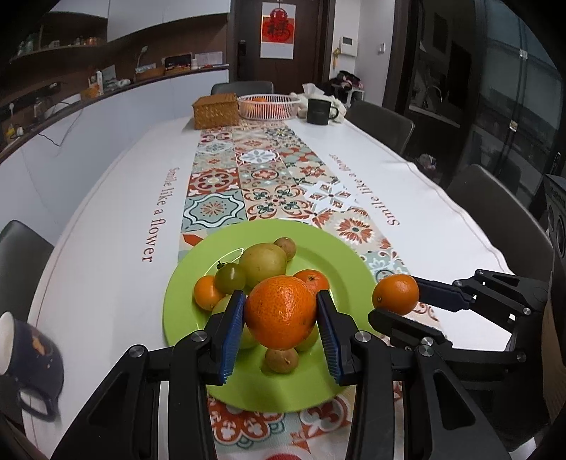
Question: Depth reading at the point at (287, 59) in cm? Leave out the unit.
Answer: 161.2

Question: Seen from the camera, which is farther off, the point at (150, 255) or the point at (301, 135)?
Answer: point at (301, 135)

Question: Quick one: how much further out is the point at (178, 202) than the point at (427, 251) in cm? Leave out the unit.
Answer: 5.7

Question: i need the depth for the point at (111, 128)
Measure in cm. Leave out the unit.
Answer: 103.1

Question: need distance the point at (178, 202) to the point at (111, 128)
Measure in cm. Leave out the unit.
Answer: 142.3

